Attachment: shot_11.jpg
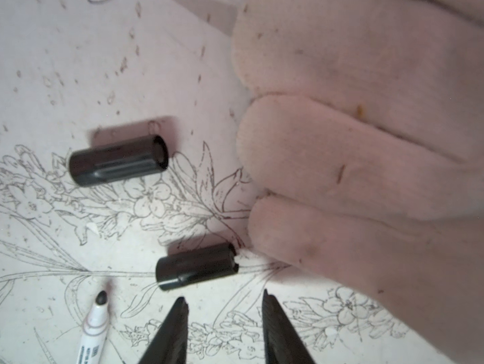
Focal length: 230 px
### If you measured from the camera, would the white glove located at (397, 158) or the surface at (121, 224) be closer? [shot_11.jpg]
The white glove located at (397, 158) sits closer.

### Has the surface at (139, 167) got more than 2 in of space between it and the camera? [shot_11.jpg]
yes

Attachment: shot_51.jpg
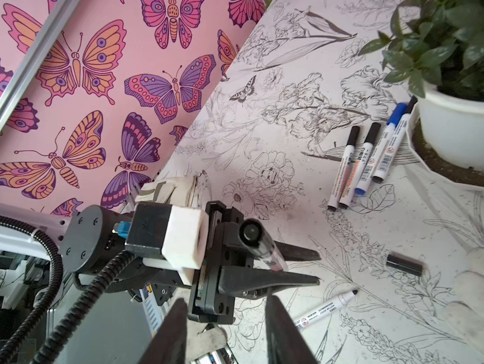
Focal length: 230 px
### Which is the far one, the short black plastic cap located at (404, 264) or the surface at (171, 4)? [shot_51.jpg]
The surface at (171, 4).

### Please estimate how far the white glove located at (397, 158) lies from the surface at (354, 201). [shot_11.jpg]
Somewhere around 0.7 in.

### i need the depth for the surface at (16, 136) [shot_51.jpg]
Around 20.7 in.

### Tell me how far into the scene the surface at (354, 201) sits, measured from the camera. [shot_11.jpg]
The camera is 3.0 in from the surface at (354, 201).

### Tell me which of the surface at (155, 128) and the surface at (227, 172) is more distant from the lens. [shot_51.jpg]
the surface at (155, 128)

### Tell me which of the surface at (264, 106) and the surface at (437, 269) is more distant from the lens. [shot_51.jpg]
Probably the surface at (264, 106).

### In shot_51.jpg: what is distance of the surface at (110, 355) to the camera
Approximately 20.7 in.

